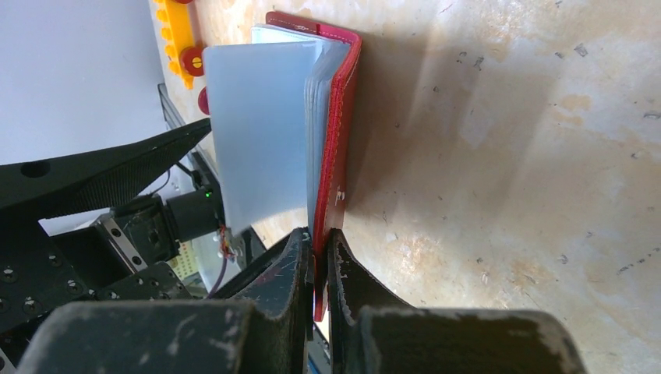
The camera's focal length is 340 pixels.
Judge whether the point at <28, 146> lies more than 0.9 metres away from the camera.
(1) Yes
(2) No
(2) No
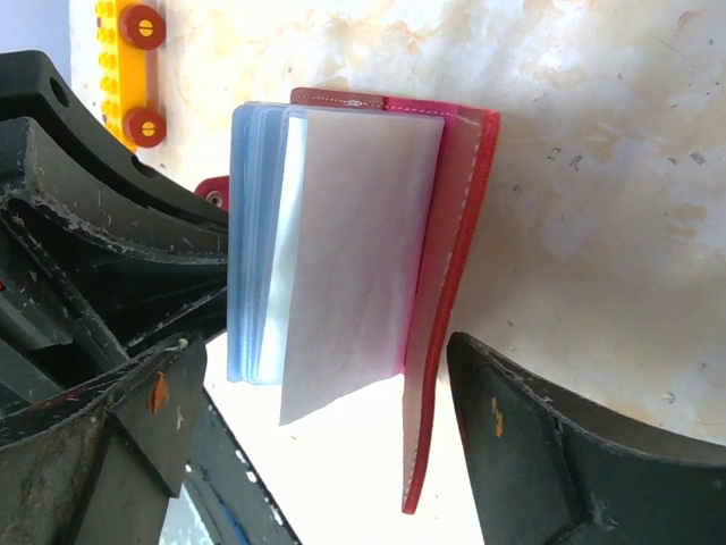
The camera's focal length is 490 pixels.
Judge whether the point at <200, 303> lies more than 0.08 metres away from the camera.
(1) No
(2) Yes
(2) Yes
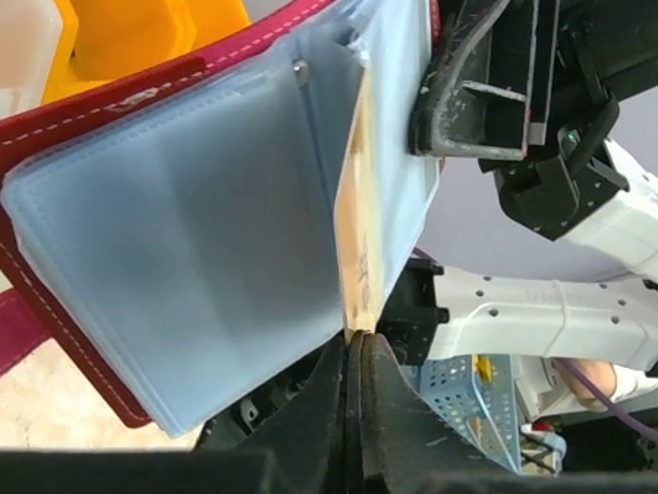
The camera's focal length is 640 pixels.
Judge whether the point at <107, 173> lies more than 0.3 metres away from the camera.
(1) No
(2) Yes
(1) No
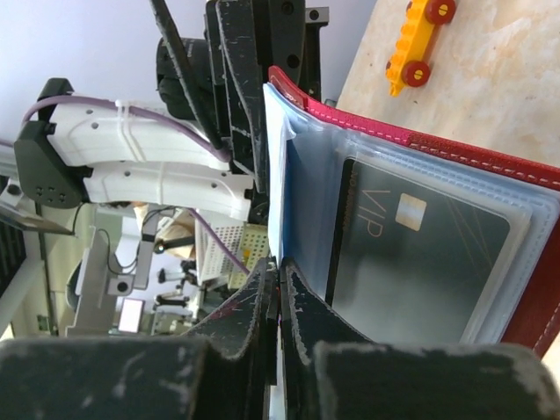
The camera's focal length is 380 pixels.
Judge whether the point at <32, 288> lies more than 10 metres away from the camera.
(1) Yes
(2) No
(2) No
